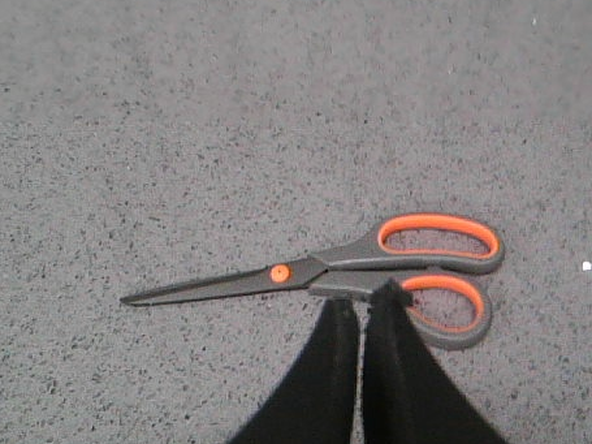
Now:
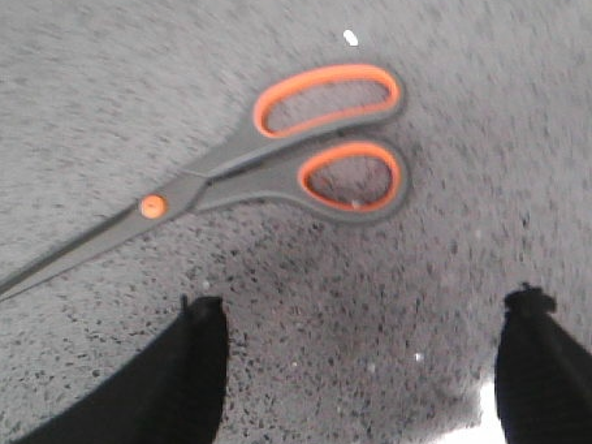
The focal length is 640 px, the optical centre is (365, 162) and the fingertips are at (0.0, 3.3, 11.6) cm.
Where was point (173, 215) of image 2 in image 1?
[291, 286]
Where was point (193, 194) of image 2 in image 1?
[312, 275]
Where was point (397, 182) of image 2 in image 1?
[479, 318]
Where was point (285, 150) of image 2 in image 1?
[393, 266]
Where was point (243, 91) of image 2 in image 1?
[373, 216]
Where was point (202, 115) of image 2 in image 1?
[337, 223]
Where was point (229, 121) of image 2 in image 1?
[356, 233]
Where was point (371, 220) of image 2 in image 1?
[448, 344]
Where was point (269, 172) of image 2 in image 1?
[377, 276]
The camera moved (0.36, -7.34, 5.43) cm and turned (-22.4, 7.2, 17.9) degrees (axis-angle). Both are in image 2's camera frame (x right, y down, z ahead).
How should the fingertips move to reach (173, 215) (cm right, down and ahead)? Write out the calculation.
Match in image 1: (291, 286)
Lens distortion: small
With the camera's turn undone = (291, 286) rotated by (22.4, -7.2, -17.9) degrees = (212, 66)
Parallax in y = 66 - 215 = -149 px
Pixels from centre = 66 - 162 = -96 px
Depth = (focal length * move down - pixels from centre * move ahead) / parallax = (640 * (-7.34) - (-96) * 5.43) / (-149) = (-4697.6 - (-521.28)) / (-149) = -4176.32 / (-149) = 28.0 cm
Right of the camera = (x - centre x) * depth / focal length = (173 - 365) * 28.0 / 640 = -8.4 cm
Down from the camera = (y - centre y) * depth / focal length = (215 - 162) * 28.0 / 640 = 2.3 cm
From the fingertips = (right, down, depth) - fingertips = (-8.4, 2.3, 28.0) - (0.0, 3.3, 11.6) = (-8.4, -1.0, 16.4) cm
Between the fingers? no
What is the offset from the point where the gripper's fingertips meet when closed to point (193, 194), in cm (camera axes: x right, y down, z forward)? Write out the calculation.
Match in image 1: (312, 275)
Lens distortion: small
With the camera's turn undone = (312, 275) rotated by (22.4, -7.2, -17.9) degrees = (228, 49)
Parallax in y = 49 - 194 = -145 px
Pixels from centre = 49 - 162 = -113 px
Depth = (focal length * move down - pixels from centre * move ahead) / parallax = (640 * (-7.34) - (-113) * 5.43) / (-145) = (-4697.6 - (-613.59)) / (-145) = -4084.01 / (-145) = 28.2 cm
Right of the camera = (x - centre x) * depth / focal length = (193 - 365) * 28.2 / 640 = -7.6 cm
Down from the camera = (y - centre y) * depth / focal length = (194 - 162) * 28.2 / 640 = 1.4 cm
From the fingertips = (right, down, depth) - fingertips = (-7.6, 1.4, 28.2) - (0.0, 3.3, 11.6) = (-7.6, -1.9, 16.6) cm
Between the fingers? no
